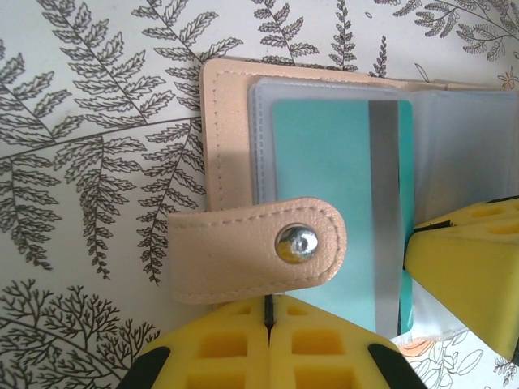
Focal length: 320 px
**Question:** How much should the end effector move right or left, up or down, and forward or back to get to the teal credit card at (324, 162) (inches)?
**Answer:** 0.7 inches to the right, 1.5 inches up, 0.9 inches forward

